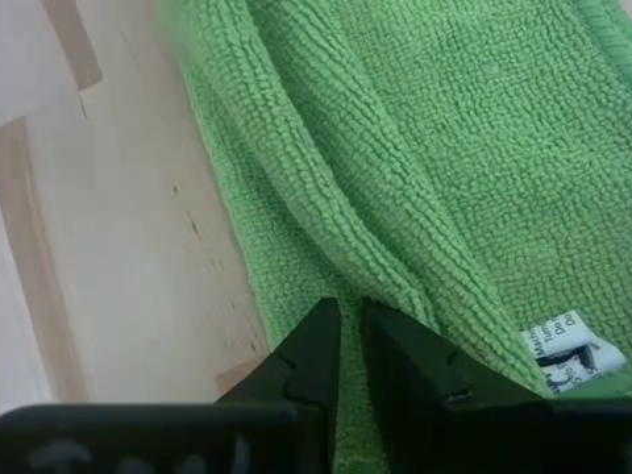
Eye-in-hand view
The distance from the camera to the green towel @ <341, 282> is 11 cm.
